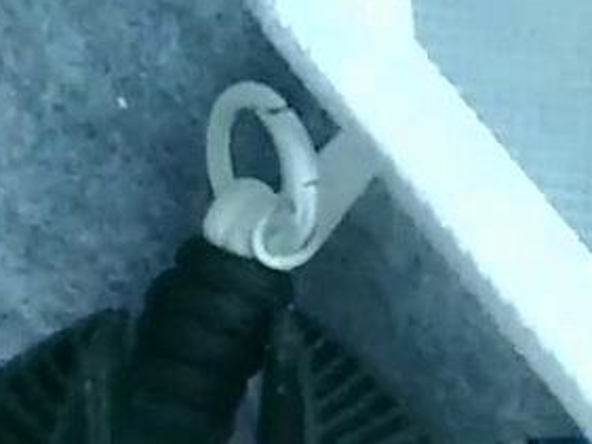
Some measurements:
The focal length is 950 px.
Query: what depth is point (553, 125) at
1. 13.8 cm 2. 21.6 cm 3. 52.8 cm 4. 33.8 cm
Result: 1
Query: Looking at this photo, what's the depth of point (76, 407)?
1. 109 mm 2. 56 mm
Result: 1
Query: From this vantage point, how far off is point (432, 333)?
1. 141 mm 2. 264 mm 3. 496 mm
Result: 1
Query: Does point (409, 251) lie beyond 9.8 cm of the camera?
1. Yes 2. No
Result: 1
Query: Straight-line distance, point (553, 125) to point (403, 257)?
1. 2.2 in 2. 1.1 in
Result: 2
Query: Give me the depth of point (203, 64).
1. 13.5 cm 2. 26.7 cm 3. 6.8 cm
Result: 1
